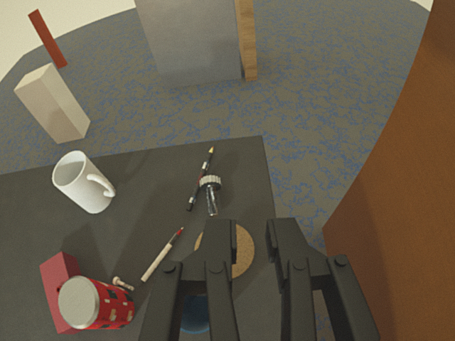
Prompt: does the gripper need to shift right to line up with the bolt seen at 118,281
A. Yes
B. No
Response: B. No

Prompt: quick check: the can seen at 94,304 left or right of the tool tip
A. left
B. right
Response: A. left

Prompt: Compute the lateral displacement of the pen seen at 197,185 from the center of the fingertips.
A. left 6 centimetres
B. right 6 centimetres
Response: A. left 6 centimetres

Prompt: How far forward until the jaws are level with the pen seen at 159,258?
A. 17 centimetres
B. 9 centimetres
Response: A. 17 centimetres

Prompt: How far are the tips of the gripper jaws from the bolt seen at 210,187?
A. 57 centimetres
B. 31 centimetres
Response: B. 31 centimetres

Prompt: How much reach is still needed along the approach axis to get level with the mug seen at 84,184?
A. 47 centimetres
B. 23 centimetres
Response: B. 23 centimetres

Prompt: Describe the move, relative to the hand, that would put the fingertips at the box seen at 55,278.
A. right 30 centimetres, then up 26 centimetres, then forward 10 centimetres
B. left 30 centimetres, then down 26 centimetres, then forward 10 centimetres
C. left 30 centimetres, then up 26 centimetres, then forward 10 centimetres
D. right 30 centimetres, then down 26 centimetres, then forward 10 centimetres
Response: B. left 30 centimetres, then down 26 centimetres, then forward 10 centimetres

